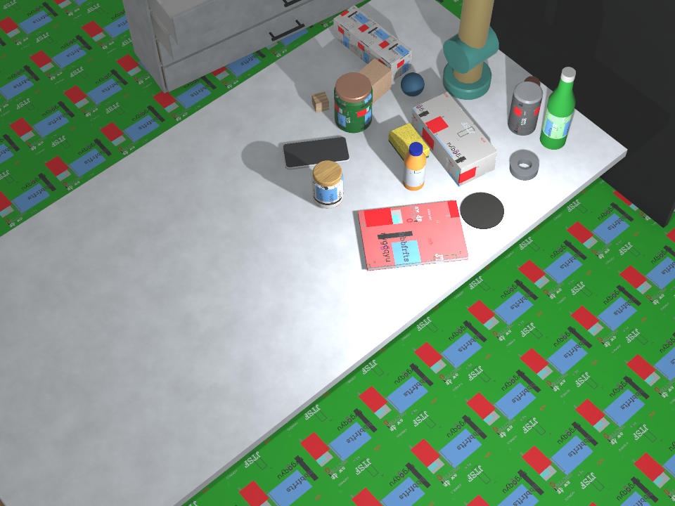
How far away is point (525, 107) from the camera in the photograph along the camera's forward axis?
8.274ft

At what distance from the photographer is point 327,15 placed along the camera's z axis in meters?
3.697

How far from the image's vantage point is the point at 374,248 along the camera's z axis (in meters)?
2.430

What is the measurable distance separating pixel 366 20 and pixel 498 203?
58.3cm

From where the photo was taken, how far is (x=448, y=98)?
2587 millimetres

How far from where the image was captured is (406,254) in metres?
2.421

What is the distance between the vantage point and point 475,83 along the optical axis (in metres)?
2.655

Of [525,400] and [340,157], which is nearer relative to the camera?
[340,157]

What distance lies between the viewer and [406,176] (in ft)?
8.198

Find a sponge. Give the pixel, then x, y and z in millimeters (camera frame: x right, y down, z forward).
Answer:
(405, 139), at (155, -260, 2567)

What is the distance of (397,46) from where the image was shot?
105.56 inches

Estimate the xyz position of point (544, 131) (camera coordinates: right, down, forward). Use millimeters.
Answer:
(472, -278, 2558)

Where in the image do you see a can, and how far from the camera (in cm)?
(524,108), 252.6 cm

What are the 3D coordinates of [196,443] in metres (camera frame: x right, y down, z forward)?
(-0.277, 0.375, 2.201)

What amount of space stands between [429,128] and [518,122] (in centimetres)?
20.9

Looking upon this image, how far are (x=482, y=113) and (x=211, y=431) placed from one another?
1.002 meters

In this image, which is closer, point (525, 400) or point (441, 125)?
point (441, 125)

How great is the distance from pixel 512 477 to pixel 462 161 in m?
0.865

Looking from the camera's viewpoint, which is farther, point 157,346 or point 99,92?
point 99,92
